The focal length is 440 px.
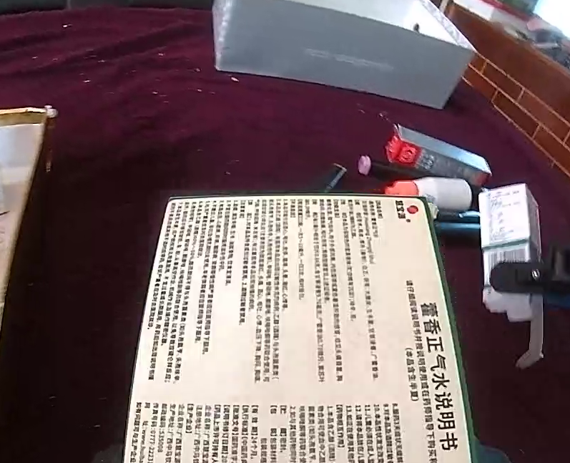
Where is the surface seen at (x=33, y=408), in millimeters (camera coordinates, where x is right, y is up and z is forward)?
(-107, -70, 151)

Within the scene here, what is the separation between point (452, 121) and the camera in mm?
509

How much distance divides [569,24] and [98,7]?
1.271 metres

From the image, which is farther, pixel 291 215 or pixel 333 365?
pixel 291 215

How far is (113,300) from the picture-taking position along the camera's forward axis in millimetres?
204

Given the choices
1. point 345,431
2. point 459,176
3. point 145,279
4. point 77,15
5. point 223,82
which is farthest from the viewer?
point 77,15

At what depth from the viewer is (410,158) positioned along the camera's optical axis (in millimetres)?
374

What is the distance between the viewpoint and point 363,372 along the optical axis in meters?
0.082

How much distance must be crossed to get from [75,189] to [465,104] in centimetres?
52.8

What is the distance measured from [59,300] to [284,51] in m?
0.348

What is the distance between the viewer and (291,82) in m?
0.466

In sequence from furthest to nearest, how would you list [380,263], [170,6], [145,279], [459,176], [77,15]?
1. [170,6]
2. [77,15]
3. [459,176]
4. [145,279]
5. [380,263]

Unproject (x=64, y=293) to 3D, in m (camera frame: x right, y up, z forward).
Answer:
(-0.111, -0.028, 0.199)

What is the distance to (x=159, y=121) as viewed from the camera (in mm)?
342

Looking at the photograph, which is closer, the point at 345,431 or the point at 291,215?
the point at 345,431

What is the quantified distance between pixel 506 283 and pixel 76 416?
236 millimetres

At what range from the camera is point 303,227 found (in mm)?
106

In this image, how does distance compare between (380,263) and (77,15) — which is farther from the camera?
(77,15)

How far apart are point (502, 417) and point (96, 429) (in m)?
0.204

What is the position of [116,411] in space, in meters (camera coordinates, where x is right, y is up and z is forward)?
(-0.071, -0.073, 0.162)

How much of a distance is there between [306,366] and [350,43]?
42.7cm

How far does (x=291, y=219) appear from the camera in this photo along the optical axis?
0.108m

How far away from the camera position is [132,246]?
234mm
